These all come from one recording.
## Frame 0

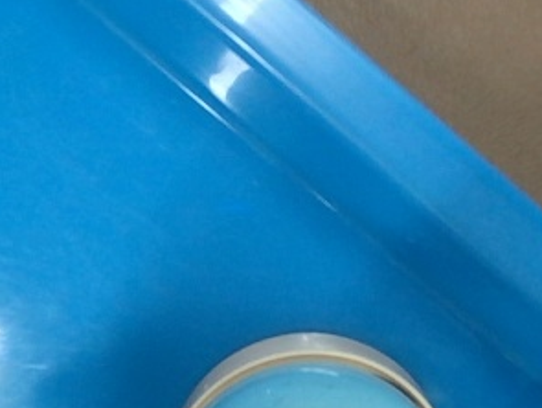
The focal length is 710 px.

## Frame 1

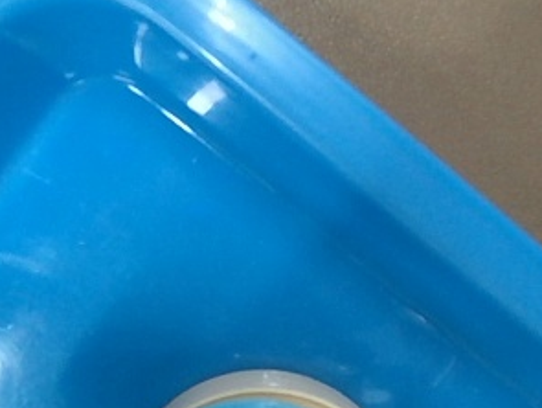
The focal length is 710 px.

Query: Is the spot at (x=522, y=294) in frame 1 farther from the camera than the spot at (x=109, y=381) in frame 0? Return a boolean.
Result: False
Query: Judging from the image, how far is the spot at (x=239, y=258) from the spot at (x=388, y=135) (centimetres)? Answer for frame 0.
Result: 4.7cm.
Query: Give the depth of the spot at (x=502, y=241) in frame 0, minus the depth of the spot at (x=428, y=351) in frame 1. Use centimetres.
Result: -3.3cm.
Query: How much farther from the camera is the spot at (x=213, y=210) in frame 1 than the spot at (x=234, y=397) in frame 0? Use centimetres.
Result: 2.1cm.
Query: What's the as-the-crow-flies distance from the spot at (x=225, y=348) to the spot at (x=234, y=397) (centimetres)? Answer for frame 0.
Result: 2.2cm.
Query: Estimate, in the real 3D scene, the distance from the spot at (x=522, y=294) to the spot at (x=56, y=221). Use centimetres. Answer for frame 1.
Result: 9.8cm.
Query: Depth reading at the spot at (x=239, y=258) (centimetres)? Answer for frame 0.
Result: 15.6cm.
